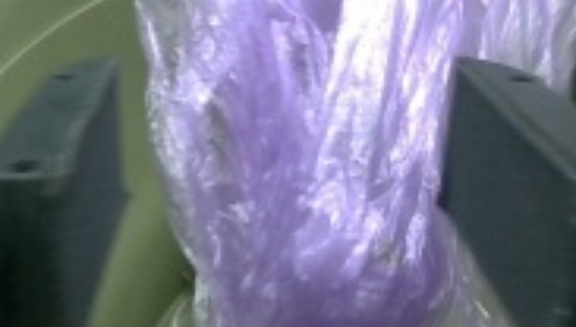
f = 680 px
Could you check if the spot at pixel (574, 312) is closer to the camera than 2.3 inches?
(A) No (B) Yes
A
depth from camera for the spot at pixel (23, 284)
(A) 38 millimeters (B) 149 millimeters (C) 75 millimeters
C
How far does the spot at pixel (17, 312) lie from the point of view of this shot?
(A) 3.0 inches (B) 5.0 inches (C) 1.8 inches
A
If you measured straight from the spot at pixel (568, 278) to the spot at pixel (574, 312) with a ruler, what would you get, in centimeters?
0.4 centimeters
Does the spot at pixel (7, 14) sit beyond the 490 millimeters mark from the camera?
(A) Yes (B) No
B
